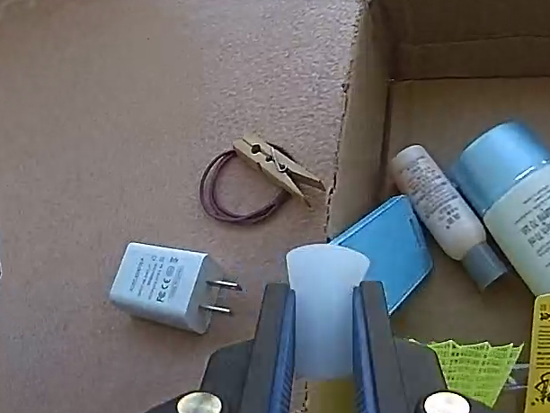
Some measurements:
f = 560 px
the white translucent cap observed depth (cm): 11.7
the blue case observed depth (cm): 21.3
the small white bottle seen at (x=441, y=203) observed depth (cm): 23.5
the white charger observed depth (cm): 24.8
the clothespin observed depth (cm): 28.0
the light blue bottle seen at (x=545, y=217) observed depth (cm): 20.9
the white charger width across (cm): 3.7
